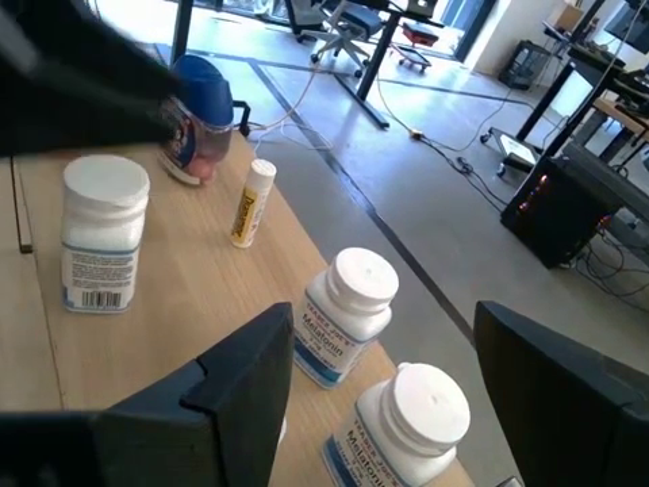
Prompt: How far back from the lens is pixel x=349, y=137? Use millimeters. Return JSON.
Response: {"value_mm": 2791}

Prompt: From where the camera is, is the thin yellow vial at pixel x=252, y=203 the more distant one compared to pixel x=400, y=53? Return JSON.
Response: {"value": false}

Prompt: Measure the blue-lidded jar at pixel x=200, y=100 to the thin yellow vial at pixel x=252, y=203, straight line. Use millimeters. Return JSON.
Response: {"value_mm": 89}

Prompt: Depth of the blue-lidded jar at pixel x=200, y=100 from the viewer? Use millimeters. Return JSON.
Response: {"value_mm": 328}

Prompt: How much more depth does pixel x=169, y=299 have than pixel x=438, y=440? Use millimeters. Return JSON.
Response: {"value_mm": 109}

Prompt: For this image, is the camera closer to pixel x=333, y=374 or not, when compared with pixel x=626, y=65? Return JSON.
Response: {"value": true}

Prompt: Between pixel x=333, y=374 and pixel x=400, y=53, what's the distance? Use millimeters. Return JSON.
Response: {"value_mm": 4524}

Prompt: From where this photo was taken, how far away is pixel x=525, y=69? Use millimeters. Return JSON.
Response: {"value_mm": 4918}

